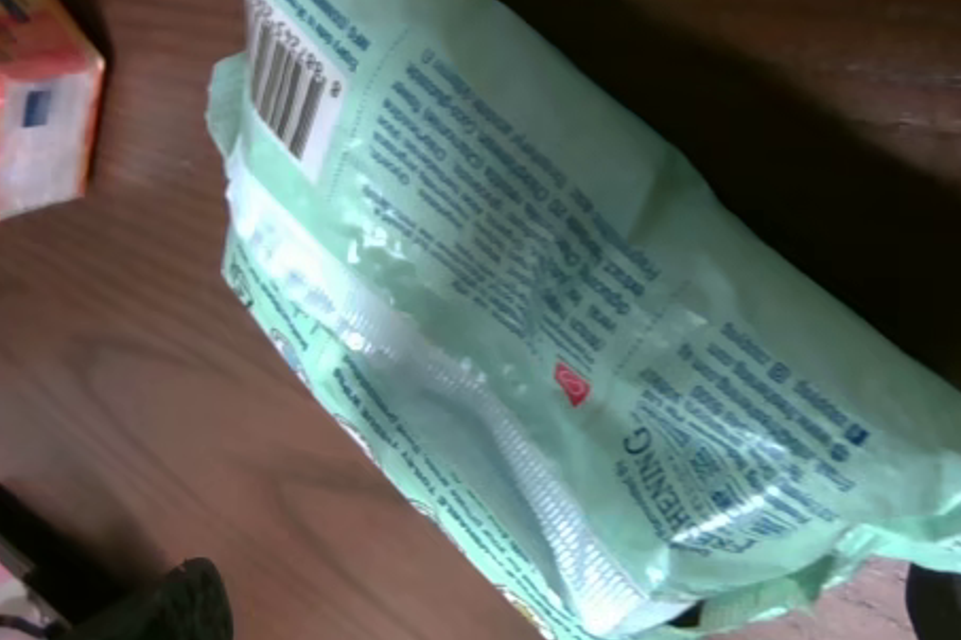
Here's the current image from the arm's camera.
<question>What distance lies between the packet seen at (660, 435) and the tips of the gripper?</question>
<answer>approx. 1.4 in</answer>
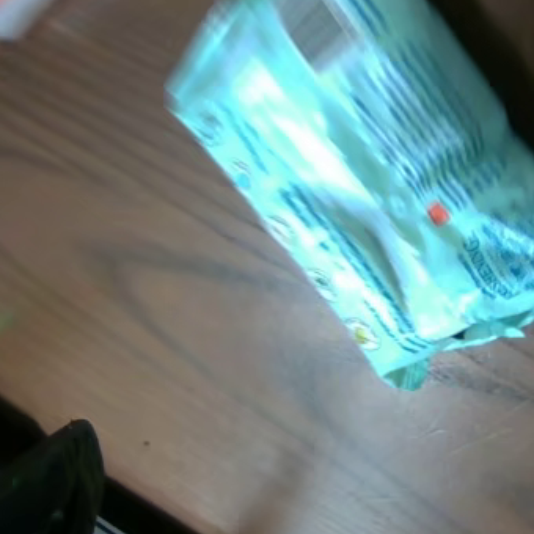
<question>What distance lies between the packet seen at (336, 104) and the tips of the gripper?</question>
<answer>approx. 3.0 in</answer>
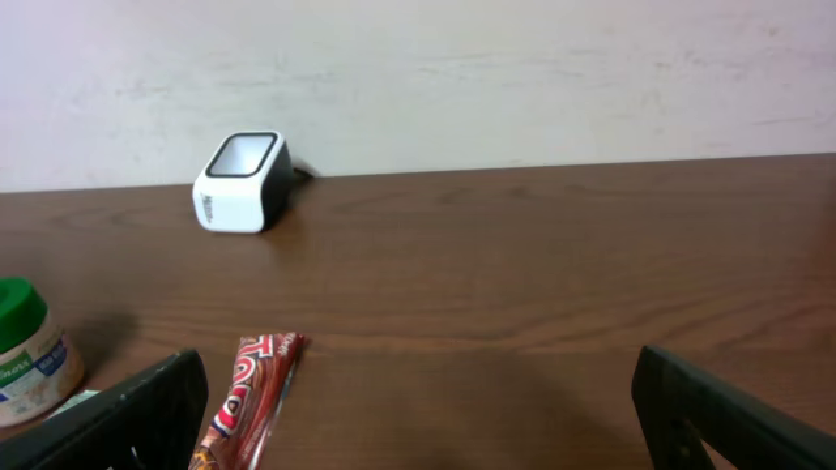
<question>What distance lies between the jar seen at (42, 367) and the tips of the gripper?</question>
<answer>approx. 12.6 in</answer>
